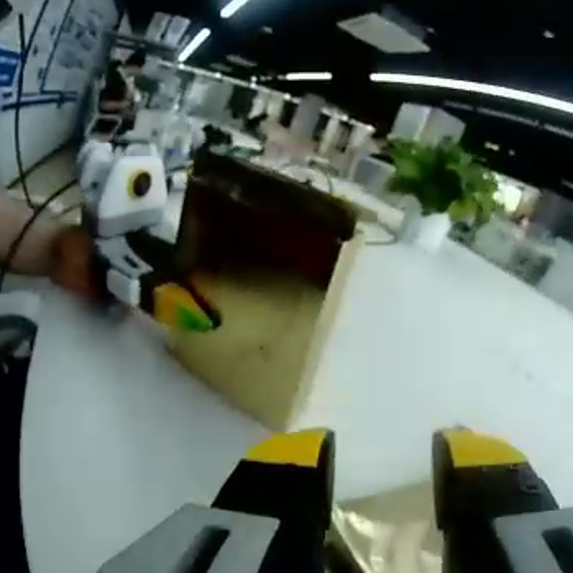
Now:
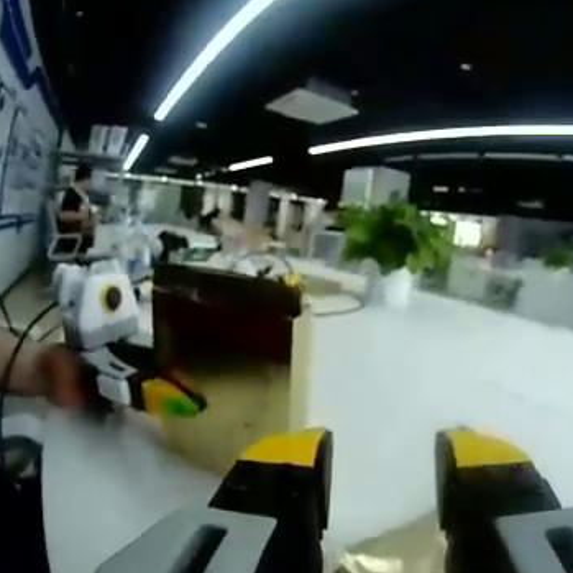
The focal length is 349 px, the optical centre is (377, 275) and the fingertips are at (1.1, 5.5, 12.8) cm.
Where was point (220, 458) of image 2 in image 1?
[227, 375]
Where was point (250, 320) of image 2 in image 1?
[293, 231]
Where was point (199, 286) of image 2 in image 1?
[242, 184]
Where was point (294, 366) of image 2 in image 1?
[330, 293]
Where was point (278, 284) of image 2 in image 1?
[334, 199]
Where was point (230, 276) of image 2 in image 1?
[280, 179]
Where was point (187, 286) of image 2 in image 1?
[230, 181]
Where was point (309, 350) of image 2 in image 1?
[348, 278]
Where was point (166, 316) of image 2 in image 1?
[197, 210]
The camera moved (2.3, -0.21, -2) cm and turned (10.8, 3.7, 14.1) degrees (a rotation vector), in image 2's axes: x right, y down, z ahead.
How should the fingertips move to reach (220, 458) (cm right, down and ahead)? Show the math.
In image 1: (227, 375)
Lens distortion: too large to triangulate
Estimated depth ≈ 23.0 cm
Right of the camera ≈ -12.6 cm
Down from the camera ≈ 14.7 cm
From the fingertips = (right, down, depth) − fingertips = (-12.6, 14.7, 23.0) − (1.1, 5.5, 12.8) = (-13.7, 9.2, 10.2) cm
Would closing now pinch that exact spot? no
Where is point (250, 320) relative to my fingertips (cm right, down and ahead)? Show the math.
In image 1: (293, 231)
Lens distortion: too large to triangulate
Estimated depth ≈ 21.1 cm
Right of the camera ≈ -8.1 cm
Down from the camera ≈ 2.9 cm
From the fingertips = (right, down, depth) − fingertips = (-8.1, 2.9, 21.1) − (1.1, 5.5, 12.8) = (-9.2, -2.6, 8.3) cm
Would closing now pinch that exact spot? no
